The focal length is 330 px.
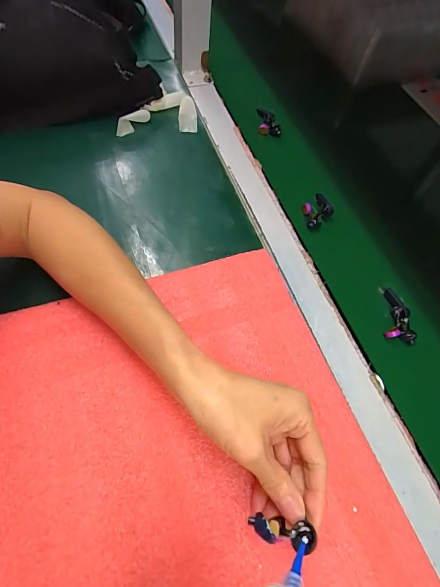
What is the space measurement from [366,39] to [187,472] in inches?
23.98

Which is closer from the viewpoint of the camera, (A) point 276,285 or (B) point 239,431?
(B) point 239,431

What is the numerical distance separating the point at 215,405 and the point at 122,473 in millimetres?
96

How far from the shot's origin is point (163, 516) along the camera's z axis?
22.5 centimetres

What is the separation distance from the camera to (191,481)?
236 mm

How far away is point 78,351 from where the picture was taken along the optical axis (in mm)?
275

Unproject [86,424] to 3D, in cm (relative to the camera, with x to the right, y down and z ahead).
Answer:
(-9.9, 9.7, 24.8)

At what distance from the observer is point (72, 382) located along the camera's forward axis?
262 millimetres

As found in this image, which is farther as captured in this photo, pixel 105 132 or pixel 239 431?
pixel 105 132

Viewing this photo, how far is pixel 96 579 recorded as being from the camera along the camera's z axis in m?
0.205

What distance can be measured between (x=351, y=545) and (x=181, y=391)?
6.16 inches

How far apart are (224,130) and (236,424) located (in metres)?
0.390

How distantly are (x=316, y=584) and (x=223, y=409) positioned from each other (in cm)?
13.2

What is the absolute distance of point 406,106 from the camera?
0.550 m

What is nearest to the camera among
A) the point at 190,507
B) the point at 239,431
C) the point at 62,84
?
the point at 239,431

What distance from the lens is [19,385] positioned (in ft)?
0.847

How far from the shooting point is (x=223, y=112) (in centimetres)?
46.8

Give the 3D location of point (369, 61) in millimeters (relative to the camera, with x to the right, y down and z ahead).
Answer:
(217, -337, 484)

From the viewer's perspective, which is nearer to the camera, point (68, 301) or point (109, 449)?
point (109, 449)

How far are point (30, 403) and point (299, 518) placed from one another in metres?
0.204

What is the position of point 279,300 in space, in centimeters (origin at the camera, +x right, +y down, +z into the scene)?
(5.6, 0.6, 31.1)

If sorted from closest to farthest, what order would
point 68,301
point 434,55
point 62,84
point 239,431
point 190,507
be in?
1. point 239,431
2. point 190,507
3. point 68,301
4. point 62,84
5. point 434,55

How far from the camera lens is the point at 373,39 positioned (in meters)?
0.464
